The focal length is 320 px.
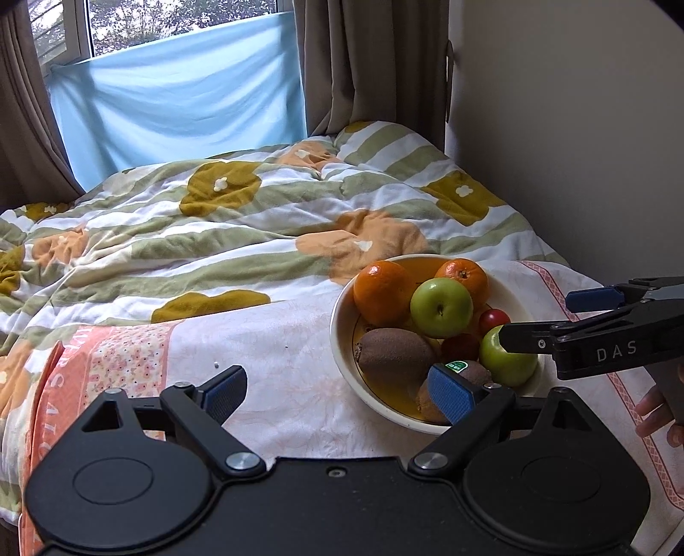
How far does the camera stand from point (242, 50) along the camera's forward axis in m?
1.003

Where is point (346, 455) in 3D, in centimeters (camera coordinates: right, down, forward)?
(0.8, 12.4, 22.8)

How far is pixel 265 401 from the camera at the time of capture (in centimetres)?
26.3

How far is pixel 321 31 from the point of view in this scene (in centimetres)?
83.5

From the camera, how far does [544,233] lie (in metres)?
0.880

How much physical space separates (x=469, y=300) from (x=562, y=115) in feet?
2.828

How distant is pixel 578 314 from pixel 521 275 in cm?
9.3

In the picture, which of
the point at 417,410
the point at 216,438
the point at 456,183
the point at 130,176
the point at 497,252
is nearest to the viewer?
the point at 216,438

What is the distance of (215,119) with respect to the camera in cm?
118.3

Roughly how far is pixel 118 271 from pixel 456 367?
0.781 meters

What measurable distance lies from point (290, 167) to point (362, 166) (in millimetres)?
277

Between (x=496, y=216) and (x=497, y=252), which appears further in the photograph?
(x=496, y=216)

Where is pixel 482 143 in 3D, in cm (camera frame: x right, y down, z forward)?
(56.7, -59.9, 104.7)

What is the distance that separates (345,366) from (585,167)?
0.899 metres

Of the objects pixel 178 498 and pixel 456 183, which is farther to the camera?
pixel 456 183

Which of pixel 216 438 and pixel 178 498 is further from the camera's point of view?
pixel 216 438

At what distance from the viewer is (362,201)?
788 millimetres

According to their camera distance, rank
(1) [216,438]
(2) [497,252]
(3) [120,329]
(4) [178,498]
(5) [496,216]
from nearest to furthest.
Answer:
(4) [178,498], (1) [216,438], (3) [120,329], (2) [497,252], (5) [496,216]

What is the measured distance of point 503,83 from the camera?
0.815m

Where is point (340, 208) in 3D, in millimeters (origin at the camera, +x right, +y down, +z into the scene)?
(8, -219, 768)

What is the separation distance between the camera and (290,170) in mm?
836

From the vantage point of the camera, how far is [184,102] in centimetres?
108.5

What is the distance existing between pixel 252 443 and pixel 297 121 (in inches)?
55.44
